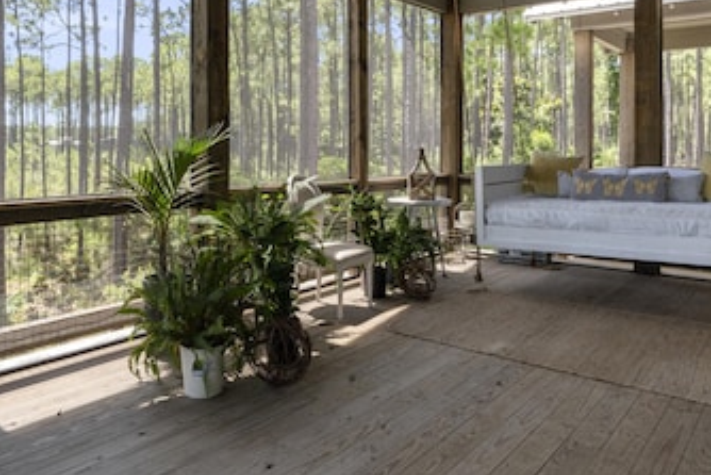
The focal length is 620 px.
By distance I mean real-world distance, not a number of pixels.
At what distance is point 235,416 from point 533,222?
304 cm

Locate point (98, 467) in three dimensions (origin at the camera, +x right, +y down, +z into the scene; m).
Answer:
(-1.00, 0.88, 2.48)

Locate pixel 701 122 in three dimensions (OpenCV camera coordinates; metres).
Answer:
(9.55, -3.28, 17.38)

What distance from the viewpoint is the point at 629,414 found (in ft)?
9.92

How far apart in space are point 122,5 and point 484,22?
347 inches

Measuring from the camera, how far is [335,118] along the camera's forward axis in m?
5.86

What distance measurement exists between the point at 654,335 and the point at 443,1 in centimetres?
448

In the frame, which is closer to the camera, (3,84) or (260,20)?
(3,84)

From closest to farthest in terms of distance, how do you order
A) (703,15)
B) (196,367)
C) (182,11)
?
(196,367)
(182,11)
(703,15)

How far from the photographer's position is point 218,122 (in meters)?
4.38

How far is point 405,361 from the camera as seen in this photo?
367 cm

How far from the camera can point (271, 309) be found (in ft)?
10.8

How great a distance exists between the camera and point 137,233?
405 centimetres

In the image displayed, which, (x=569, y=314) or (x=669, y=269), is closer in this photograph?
(x=569, y=314)

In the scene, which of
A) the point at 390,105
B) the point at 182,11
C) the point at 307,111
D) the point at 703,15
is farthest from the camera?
the point at 703,15

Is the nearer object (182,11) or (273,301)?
(273,301)

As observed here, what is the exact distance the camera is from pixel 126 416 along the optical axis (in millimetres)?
2945

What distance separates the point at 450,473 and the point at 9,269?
2.60 meters

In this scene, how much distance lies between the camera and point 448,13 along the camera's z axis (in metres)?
7.11

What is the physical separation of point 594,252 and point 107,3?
3.88 m

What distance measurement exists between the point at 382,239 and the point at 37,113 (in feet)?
9.00

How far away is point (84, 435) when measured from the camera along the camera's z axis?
2.73 metres

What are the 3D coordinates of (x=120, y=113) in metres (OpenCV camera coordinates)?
(-1.56, -0.82, 3.90)
